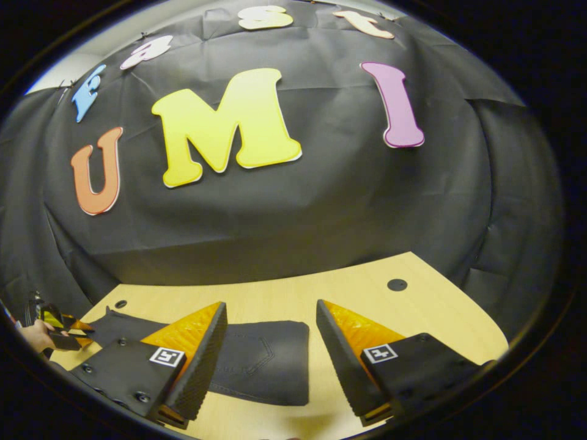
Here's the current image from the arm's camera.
Of the two, the jeans @ <262, 360> and the spot at <413, 334>, which one is farther back? Answer in a sentence.
=> Of the jeans @ <262, 360> and the spot at <413, 334>, the camera is farther from the spot at <413, 334>.
Give me the range from the camera to the spot at <400, 208>. Answer in a sentence.
=> Looking through the camera, the spot at <400, 208> is about 52.7 centimetres away.
Between the spot at <281, 319> and the spot at <331, 278>, which is at greater depth? Answer in a sentence.
=> Looking at the spot at <281, 319> and the spot at <331, 278>, the one further back is the spot at <331, 278>.
